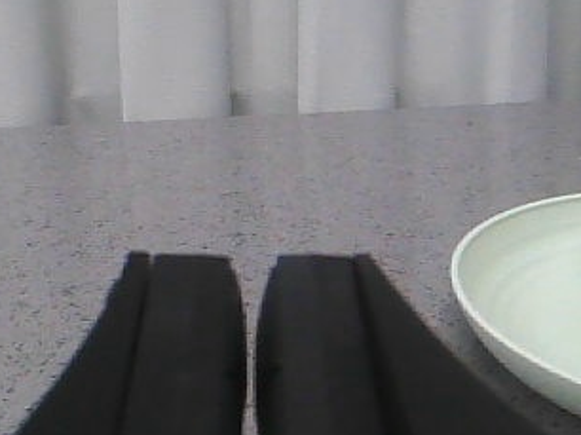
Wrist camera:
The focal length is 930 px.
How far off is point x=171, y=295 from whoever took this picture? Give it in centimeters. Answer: 10.4 centimeters
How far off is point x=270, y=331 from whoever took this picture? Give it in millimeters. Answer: 102 millimeters
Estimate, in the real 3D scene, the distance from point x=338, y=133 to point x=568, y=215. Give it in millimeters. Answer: 261 millimeters
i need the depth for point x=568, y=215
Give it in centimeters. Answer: 43.7 centimeters
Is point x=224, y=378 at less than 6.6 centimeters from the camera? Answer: no
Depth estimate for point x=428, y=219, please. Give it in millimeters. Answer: 500 millimeters
